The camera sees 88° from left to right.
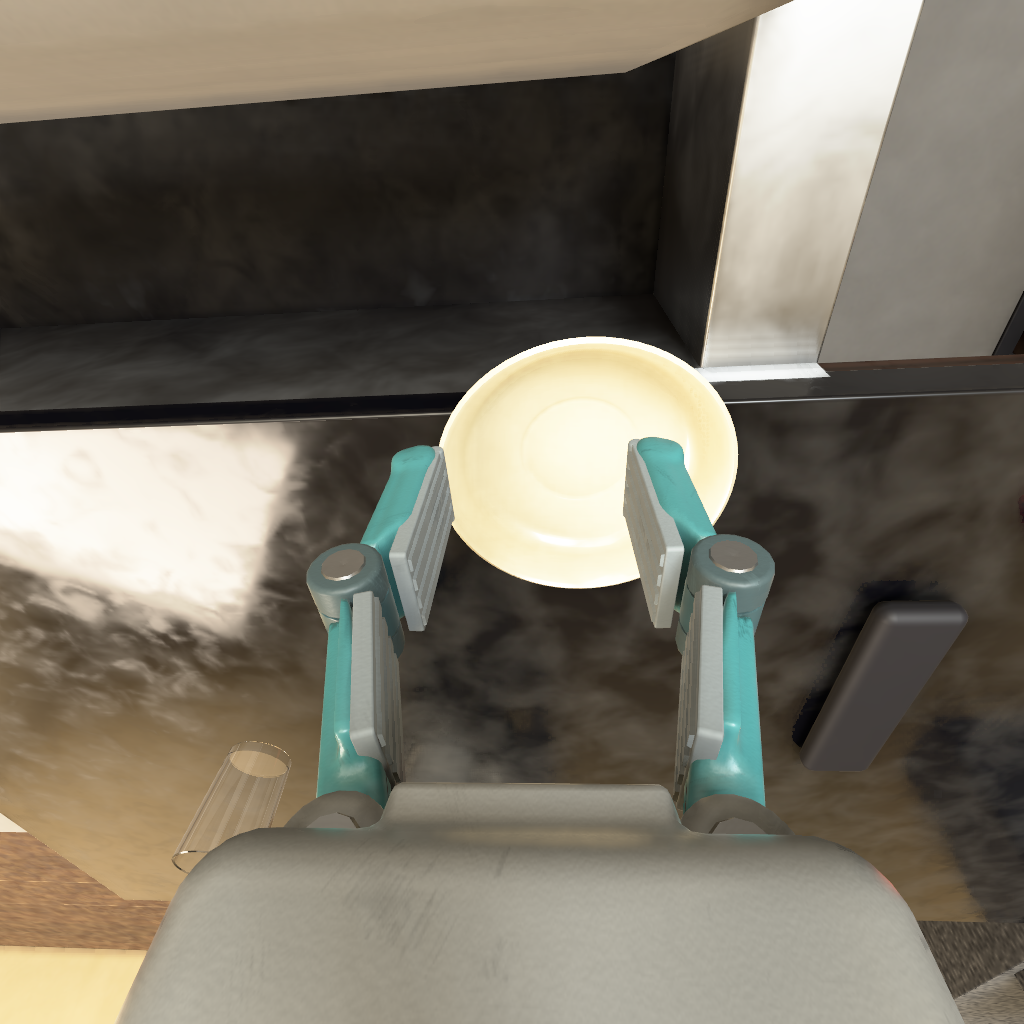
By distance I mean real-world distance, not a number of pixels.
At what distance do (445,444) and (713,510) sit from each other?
0.123m

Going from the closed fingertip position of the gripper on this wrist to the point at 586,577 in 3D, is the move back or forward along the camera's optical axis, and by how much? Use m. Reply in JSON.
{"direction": "forward", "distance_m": 0.134}

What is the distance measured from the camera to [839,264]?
0.797 feet

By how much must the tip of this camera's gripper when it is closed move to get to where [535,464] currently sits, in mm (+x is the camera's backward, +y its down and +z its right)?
(-123, -22, 5)

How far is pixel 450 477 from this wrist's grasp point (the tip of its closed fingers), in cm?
10.8

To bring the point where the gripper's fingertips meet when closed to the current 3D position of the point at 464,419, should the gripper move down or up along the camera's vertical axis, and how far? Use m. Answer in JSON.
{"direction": "up", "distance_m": 0.038}

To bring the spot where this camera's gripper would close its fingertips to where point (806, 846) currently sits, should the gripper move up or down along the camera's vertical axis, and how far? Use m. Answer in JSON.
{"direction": "down", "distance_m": 0.033}

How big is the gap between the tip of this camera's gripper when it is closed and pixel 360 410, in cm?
15.5

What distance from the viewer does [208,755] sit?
463 millimetres

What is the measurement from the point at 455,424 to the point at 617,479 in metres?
0.091

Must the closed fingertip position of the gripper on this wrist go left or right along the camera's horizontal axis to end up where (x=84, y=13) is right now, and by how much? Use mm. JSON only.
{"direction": "left", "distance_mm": 106}

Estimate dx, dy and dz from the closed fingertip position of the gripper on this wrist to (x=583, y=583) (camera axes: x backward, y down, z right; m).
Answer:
(-0.133, 0.037, 0.030)

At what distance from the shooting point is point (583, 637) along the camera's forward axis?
0.348 m

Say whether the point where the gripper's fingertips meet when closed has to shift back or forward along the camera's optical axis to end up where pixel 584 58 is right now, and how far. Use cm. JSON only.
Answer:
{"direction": "forward", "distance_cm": 4.2}

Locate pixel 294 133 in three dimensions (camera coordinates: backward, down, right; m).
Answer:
(-0.336, -0.242, -0.139)

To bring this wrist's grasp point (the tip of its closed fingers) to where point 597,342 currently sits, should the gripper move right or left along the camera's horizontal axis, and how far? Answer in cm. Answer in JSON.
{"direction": "right", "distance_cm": 2.5}

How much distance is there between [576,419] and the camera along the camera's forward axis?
244 millimetres

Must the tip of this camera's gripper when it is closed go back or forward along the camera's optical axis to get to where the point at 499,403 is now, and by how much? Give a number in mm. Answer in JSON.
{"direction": "forward", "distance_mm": 98}

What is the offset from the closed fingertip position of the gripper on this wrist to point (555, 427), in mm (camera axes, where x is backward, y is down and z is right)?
(-111, -39, 14)

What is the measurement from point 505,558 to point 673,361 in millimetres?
123
